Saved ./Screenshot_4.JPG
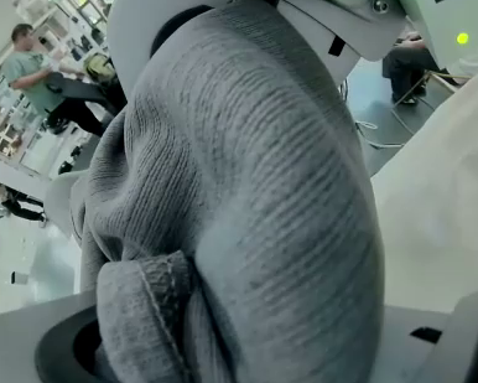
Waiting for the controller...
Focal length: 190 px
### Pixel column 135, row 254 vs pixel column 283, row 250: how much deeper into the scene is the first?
0.021 m.

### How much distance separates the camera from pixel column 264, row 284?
0.063 m.

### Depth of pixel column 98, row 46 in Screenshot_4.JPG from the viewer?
1.667 m.

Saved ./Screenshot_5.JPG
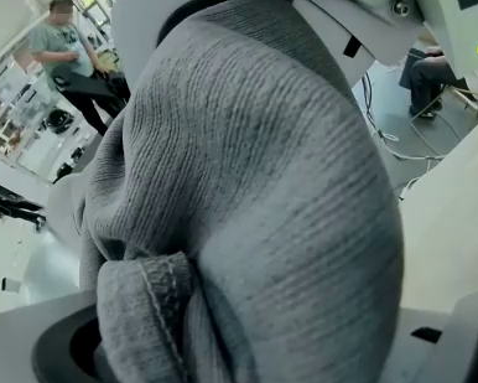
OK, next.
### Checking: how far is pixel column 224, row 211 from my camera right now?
0.080 m.

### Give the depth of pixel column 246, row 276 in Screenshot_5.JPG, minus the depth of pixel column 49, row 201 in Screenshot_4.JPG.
-0.649 m.

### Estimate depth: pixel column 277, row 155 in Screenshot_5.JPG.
0.070 m.

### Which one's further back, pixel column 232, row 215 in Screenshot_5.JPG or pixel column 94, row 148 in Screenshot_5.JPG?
Pixel column 94, row 148 in Screenshot_5.JPG.

